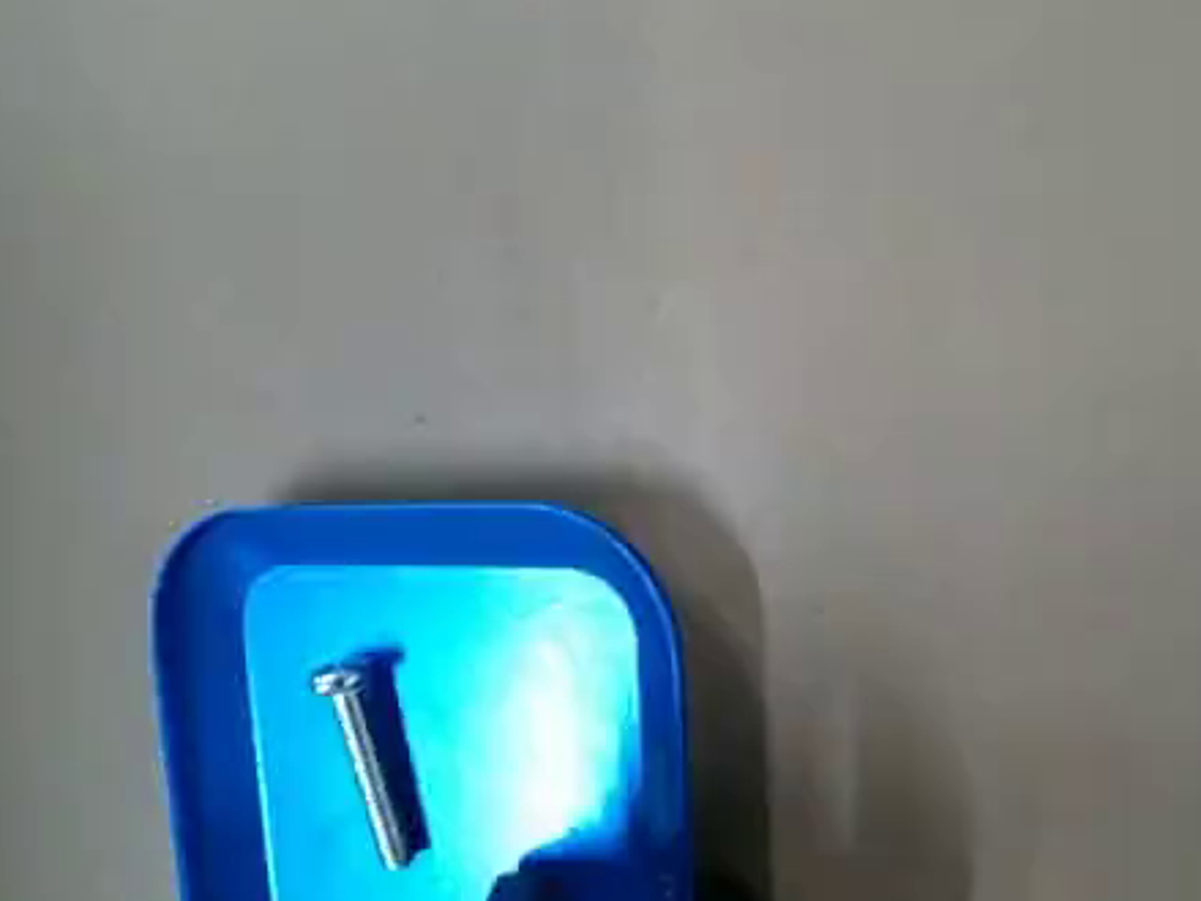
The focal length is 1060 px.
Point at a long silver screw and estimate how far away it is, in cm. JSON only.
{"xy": [345, 686], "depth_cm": 15.8}
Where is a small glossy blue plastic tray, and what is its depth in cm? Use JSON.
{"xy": [525, 626], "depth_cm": 15.4}
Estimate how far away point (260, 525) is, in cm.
16.0
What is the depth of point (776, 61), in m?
0.133
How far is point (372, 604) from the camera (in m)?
0.162
